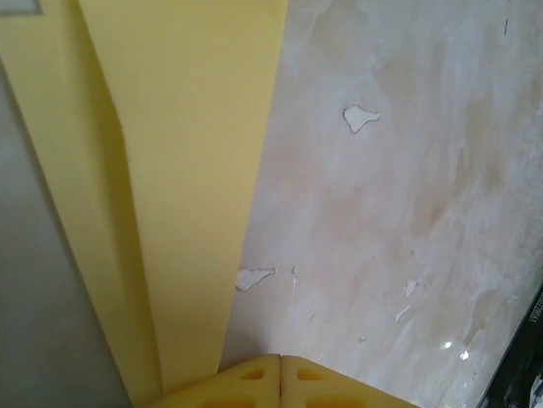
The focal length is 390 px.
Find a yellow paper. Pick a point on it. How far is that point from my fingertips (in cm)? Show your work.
Where the fingertips would meet: pixel (280, 375), depth ≈ 9.4 cm
Yellow paper: pixel (46, 51), depth ≈ 5.2 cm
Forward = object depth - fingertip depth = 5.2 - 9.4 = -4.2 cm
Right of the fingertips ≈ -3.2 cm
Down from the fingertips ≈ -5.9 cm
Straight-line distance = √(forward² + right² + down²) = √((-4.2)² + (-3.2)² + (-5.9)²) = 7.9 cm
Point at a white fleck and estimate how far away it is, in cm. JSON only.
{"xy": [356, 115], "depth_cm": 10.2}
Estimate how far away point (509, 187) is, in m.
0.209
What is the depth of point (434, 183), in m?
0.143
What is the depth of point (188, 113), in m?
0.068
